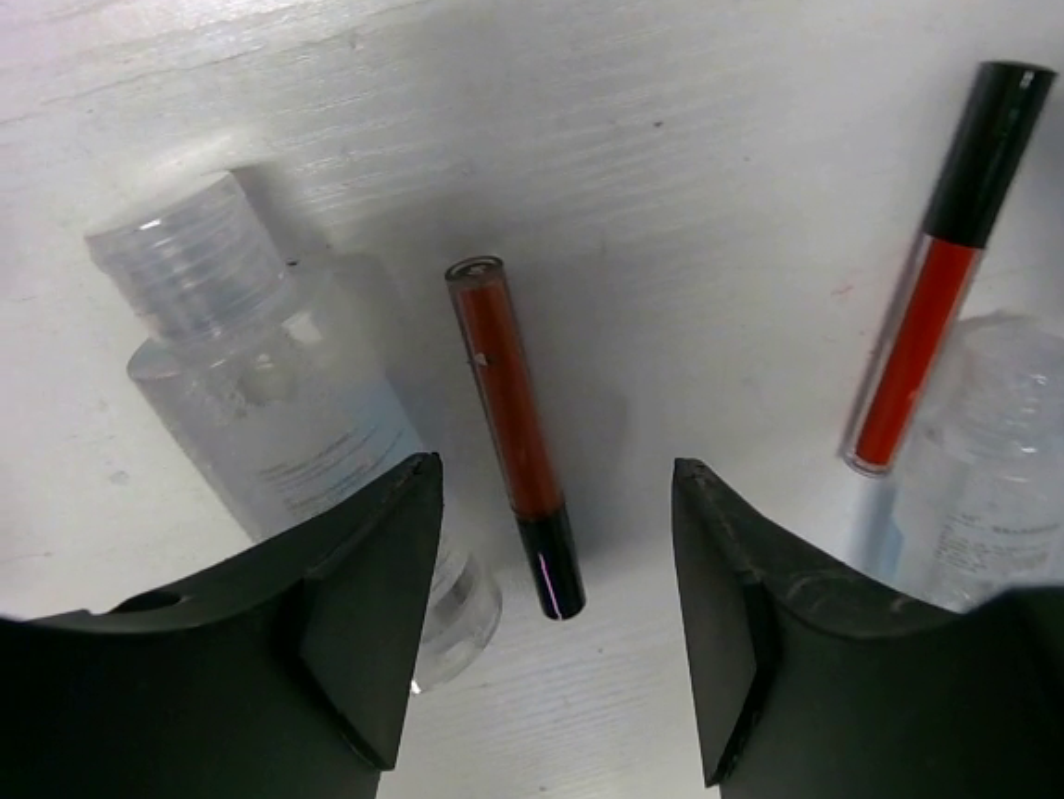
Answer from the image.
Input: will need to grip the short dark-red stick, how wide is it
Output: 0.012 m
